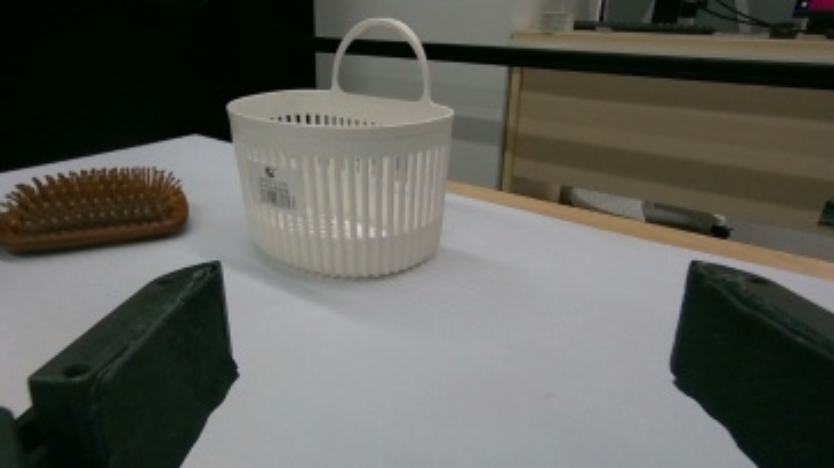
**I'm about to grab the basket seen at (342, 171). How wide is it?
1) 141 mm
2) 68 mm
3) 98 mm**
1

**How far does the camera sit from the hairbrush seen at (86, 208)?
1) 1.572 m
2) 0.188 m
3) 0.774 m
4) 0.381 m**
4

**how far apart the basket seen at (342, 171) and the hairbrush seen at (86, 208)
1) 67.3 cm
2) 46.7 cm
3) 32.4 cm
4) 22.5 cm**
4

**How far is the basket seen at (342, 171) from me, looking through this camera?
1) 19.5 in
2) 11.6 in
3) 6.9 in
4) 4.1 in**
2

